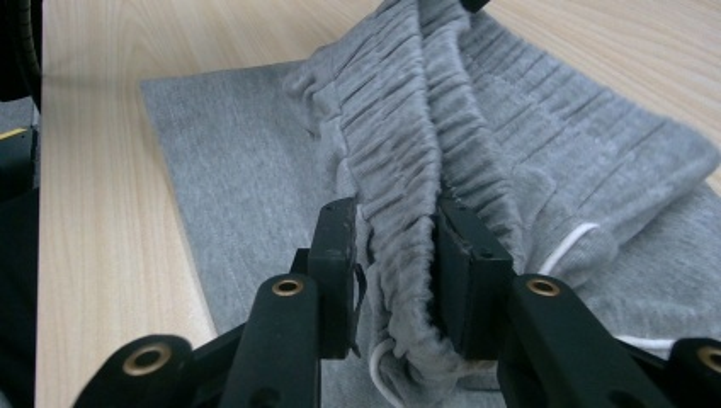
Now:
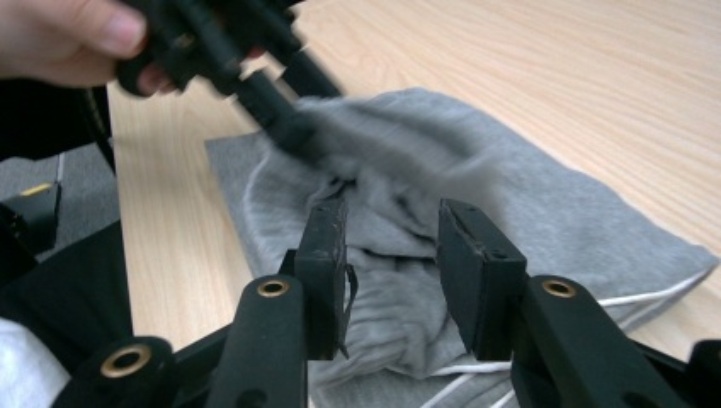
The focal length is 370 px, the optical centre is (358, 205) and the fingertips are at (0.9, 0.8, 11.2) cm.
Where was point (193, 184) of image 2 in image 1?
[132, 134]
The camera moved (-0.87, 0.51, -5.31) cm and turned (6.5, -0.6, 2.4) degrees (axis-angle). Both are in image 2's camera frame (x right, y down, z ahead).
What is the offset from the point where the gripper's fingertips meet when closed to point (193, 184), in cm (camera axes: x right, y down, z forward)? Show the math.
Same point in image 1: (132, 134)
Lens distortion: small
Without the rotation = (132, 134) rotated by (-6.5, 0.6, -2.4) degrees = (138, 186)
Shift in x = 138 − 193 = -55 px
Pixels from centre = 138 − 358 = -220 px
Depth = (focal length × move right − pixels from centre × move ahead) ÷ shift = (370 × (-0.87) − (-220) × (-5.31)) ÷ (-55) = (-321.9 − 1168.2) ÷ (-55) = -1490.1 ÷ (-55) = 27.1 cm
Right of the camera = (x − centre x) × depth ÷ focal length = (193 − 358) × 27.1 ÷ 370 = -12.1 cm
Down from the camera = (y − centre y) × depth ÷ focal length = (184 − 205) × 27.1 ÷ 370 = -1.5 cm
From the fingertips = (right, down, depth) − fingertips = (-12.1, -1.5, 27.1) − (0.9, 0.8, 11.2) = (-13.0, -2.3, 15.9) cm
If I closed now, would that point be between the fingertips? no
